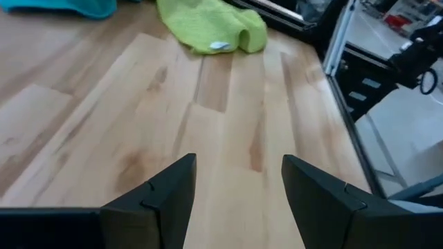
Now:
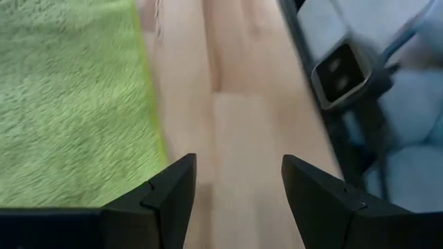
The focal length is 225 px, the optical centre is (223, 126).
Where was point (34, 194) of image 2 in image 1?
out of view
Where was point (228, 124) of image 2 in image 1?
out of view
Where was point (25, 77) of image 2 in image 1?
hidden
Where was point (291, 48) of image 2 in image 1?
hidden
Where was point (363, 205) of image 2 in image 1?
on the gripper
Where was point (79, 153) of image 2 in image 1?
out of view
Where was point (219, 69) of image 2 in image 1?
hidden
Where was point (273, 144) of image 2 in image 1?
out of view
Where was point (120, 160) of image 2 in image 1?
out of view
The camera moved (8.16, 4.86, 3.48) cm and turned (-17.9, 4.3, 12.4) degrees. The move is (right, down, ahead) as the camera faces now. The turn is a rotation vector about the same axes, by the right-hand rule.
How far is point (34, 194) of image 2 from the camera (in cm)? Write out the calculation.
Match in image 1: out of view, so can't triangulate
Depth ≈ 11.4 cm
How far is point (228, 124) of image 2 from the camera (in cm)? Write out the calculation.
Match in image 1: out of view, so can't triangulate
Depth ≈ 16.7 cm
